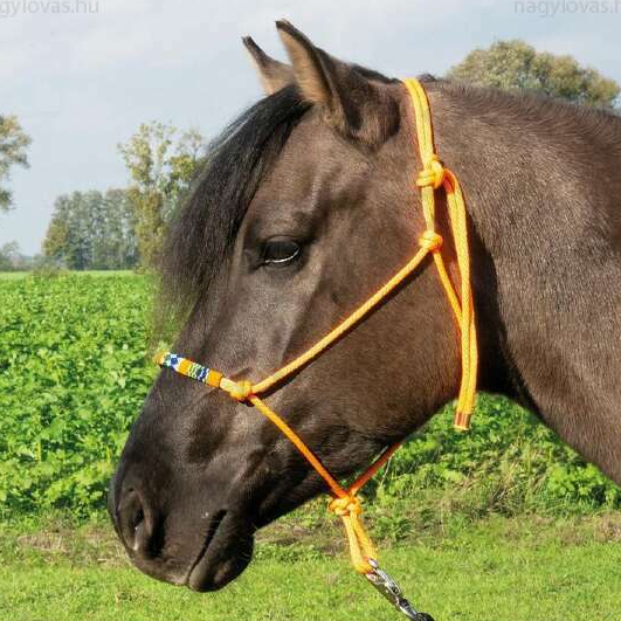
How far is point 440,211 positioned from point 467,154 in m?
0.17

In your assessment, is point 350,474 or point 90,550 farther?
point 90,550

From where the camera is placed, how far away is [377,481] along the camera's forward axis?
8.21m

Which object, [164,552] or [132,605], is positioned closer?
[164,552]

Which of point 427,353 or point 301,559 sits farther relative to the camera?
point 301,559

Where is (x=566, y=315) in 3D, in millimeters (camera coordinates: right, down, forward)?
(628, 12, 2428)

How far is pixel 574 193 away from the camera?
8.07 ft

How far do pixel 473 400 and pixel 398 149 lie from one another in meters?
0.65

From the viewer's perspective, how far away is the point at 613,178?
2490 millimetres

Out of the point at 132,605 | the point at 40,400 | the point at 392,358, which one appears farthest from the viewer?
the point at 40,400

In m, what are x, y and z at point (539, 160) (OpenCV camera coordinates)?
(0.58, -0.38, 2.51)

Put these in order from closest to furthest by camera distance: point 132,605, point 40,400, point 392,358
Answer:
point 392,358 < point 132,605 < point 40,400

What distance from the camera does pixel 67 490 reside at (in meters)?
7.85

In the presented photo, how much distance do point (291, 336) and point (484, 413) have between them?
7030mm

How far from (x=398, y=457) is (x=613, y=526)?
1.81m

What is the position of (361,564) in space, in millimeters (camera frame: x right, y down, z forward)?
(138, 679, 2636)

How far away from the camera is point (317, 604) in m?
6.16

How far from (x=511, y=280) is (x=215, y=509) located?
0.93 m

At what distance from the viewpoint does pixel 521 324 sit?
246cm

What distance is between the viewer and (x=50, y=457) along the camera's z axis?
329 inches

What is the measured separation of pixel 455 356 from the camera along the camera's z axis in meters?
2.45

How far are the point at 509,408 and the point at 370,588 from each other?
11.0 ft

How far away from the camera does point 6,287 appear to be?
4142 cm
